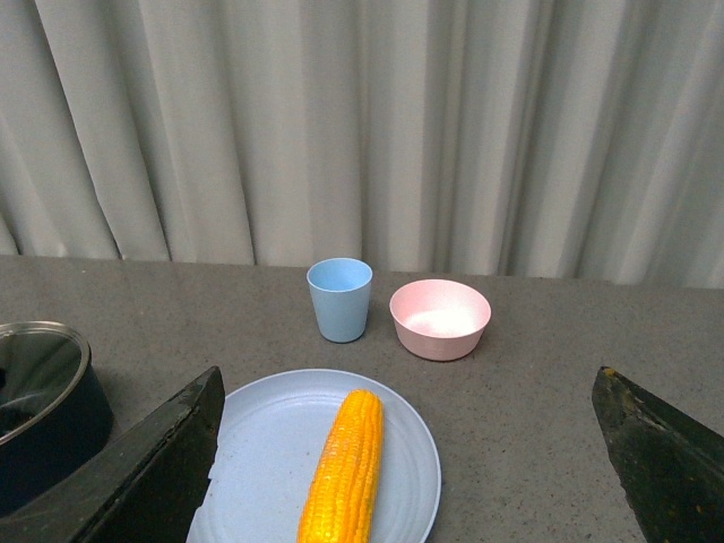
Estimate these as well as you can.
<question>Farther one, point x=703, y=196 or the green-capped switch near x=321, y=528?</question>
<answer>not in view</answer>
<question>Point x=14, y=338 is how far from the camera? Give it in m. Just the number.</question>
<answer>0.442</answer>
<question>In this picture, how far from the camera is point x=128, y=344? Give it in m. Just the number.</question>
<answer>0.560</answer>
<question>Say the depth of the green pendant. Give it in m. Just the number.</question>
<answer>can't see any green pendant</answer>
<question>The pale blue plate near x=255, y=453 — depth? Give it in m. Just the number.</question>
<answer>0.409</answer>
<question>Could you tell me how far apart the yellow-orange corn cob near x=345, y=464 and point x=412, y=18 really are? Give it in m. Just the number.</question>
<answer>0.493</answer>
